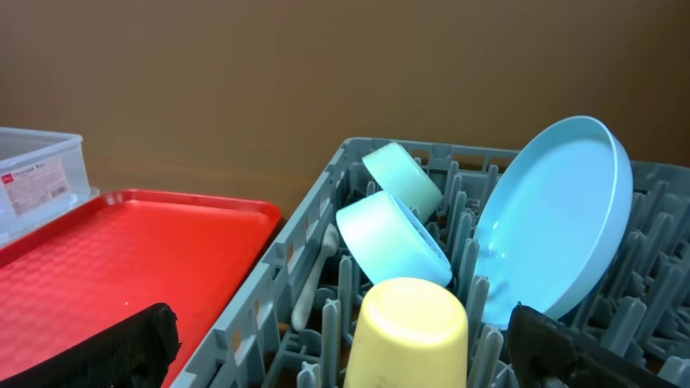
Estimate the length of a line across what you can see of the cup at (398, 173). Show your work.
Real size: about 10.1 cm
Edges: (377, 150), (432, 212)
Size in the image = sqrt((432 - 377)^2 + (212 - 150)^2) = 83 px
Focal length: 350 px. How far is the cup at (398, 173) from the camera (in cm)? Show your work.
Distance = focal length * real size / size in the image = 350 * 10.1 / 83 = 42.6 cm
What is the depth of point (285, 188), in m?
0.625
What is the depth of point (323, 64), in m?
0.573
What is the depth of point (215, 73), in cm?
62.2
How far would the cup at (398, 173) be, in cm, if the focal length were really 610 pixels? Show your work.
Distance = focal length * real size / size in the image = 610 * 10.1 / 83 = 74.2 cm
